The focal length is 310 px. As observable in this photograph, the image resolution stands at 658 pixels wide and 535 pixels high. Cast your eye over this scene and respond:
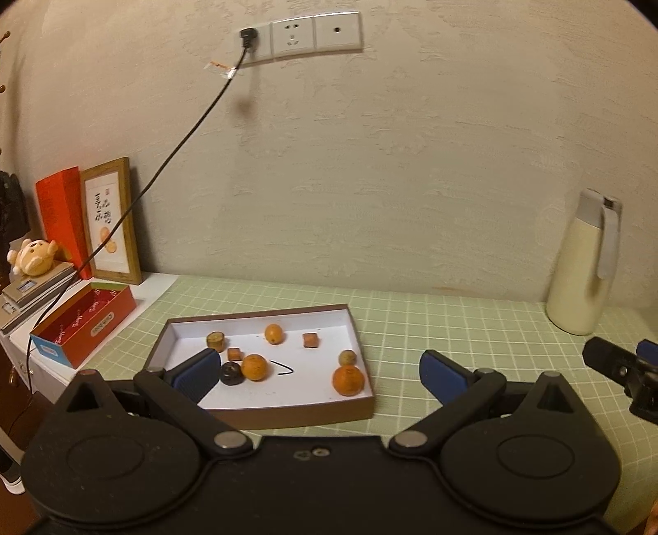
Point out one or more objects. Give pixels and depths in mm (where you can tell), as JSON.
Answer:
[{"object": "plush toy", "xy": [33, 257]}, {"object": "red box", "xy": [82, 325]}, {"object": "power cable", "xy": [165, 164]}, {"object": "cream thermos", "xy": [584, 263], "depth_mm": 388}, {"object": "dark fruit", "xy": [231, 373], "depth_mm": 415}, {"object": "shallow brown box", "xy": [288, 412], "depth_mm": 335}]

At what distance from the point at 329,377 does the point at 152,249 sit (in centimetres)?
64.2

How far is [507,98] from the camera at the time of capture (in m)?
0.41

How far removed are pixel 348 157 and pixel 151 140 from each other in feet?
1.61

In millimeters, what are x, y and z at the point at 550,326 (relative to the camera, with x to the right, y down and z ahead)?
(448, 94, 473)

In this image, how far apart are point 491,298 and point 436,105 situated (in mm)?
416

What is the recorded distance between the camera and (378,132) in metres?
0.51

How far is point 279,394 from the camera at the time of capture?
0.41m

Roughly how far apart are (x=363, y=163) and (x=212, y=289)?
1.408ft

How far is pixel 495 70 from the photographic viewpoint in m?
0.39

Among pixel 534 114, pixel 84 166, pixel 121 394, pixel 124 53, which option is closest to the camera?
pixel 121 394

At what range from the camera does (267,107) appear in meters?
0.53

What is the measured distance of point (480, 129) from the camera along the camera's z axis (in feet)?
1.50

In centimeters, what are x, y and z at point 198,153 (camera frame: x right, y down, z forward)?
(-28.1, -28.4, 61.2)

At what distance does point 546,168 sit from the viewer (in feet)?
1.46

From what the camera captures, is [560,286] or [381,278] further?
[381,278]

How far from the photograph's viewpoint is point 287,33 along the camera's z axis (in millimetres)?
443

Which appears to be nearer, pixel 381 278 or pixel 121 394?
pixel 121 394
